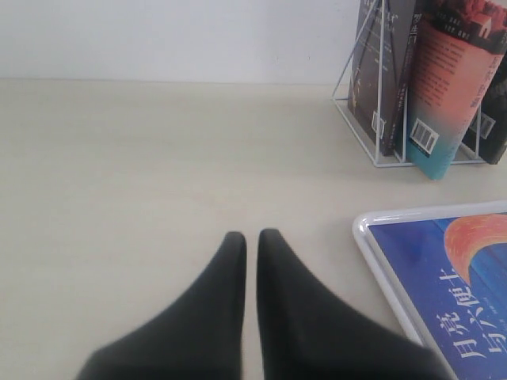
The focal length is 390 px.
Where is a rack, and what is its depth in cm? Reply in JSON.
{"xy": [467, 156], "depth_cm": 52.1}
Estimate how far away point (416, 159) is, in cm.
49.0
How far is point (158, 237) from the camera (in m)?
0.379
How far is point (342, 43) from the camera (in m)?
0.654
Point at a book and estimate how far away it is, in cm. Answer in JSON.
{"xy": [462, 47], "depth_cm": 40.6}
